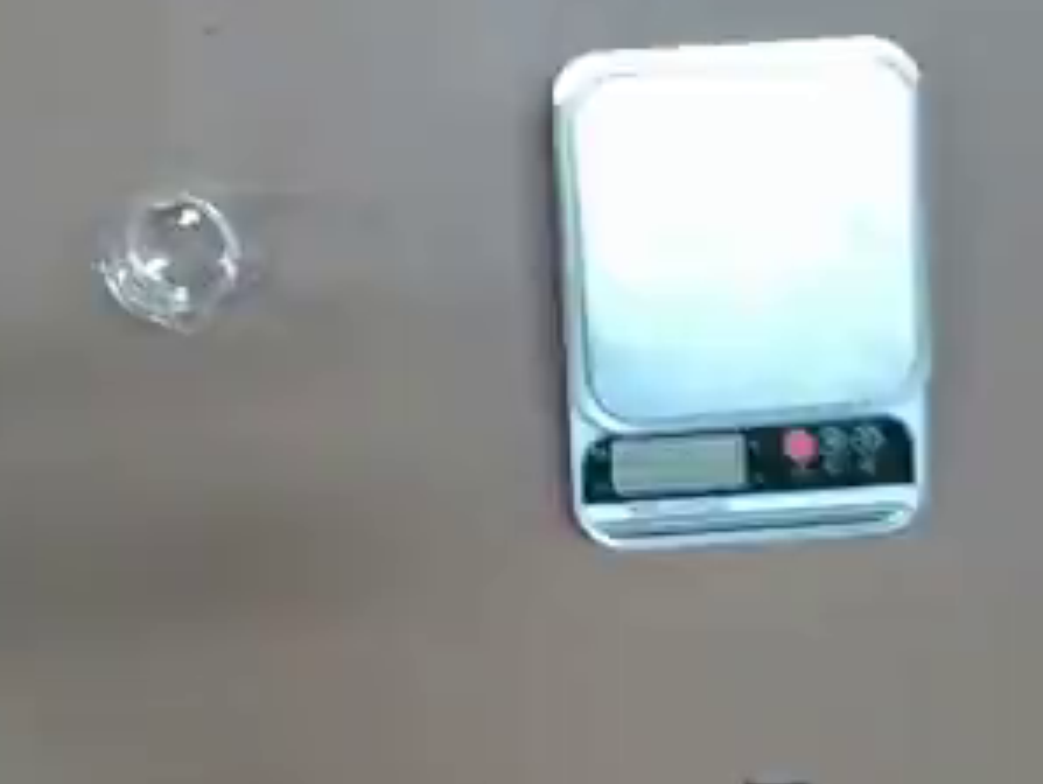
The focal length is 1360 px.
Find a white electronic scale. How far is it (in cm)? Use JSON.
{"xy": [740, 281], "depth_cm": 53.7}
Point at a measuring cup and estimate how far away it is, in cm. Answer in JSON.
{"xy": [173, 257], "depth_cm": 56.7}
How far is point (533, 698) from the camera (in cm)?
59.0
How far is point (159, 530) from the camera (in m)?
0.580
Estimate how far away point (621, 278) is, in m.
0.538
